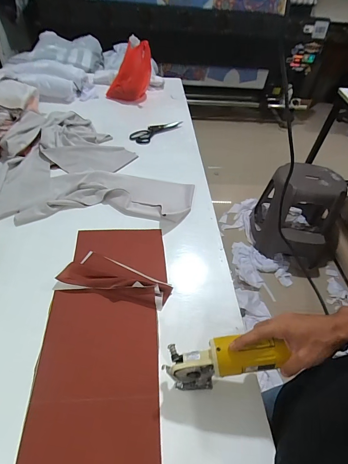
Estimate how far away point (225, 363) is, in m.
0.453
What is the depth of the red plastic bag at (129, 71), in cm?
121.1
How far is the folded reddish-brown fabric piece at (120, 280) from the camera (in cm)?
63.6
